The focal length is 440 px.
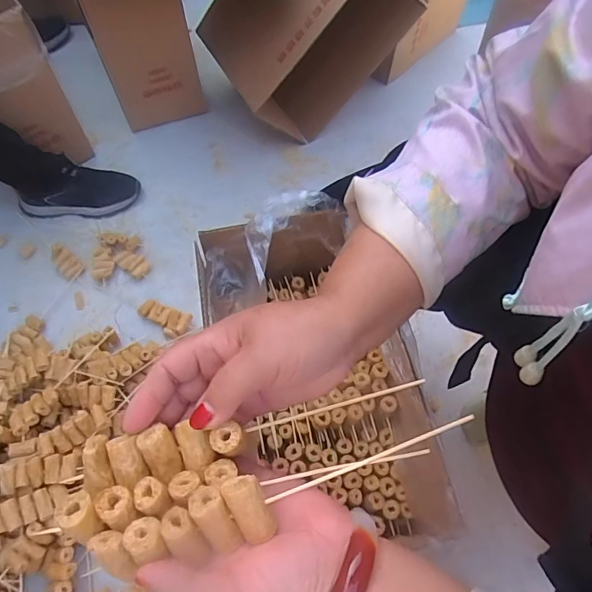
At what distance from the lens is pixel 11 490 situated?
1.959 ft

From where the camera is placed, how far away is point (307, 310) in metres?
0.268

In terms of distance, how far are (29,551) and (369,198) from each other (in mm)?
636

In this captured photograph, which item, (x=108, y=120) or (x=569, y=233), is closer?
(x=569, y=233)

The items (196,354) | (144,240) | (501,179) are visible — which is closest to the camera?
(196,354)

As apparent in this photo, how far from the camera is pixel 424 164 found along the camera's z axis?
309mm

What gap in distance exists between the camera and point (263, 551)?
23.7 centimetres

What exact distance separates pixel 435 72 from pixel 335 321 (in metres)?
1.179

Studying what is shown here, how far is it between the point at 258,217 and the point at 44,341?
1.725 feet

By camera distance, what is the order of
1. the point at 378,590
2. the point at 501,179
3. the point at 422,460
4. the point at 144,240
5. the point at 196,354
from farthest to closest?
1. the point at 144,240
2. the point at 422,460
3. the point at 501,179
4. the point at 196,354
5. the point at 378,590

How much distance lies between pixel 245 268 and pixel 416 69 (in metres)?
0.932

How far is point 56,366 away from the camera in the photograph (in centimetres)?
69.3

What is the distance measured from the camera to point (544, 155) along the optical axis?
0.290 meters

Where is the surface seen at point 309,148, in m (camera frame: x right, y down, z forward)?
(0.032, -0.349, 1.043)

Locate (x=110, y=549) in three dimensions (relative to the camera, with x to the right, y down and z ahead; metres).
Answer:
(-0.097, 0.133, 0.231)

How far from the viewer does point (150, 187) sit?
3.211 ft

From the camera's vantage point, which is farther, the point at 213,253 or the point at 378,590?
the point at 213,253

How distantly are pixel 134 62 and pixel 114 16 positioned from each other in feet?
0.432

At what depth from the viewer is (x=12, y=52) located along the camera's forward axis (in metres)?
0.772

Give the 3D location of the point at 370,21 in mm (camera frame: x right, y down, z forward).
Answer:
(145, -534, 860)

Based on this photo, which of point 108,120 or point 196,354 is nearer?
point 196,354

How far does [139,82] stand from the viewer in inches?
38.16

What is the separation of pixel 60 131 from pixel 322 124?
573 millimetres
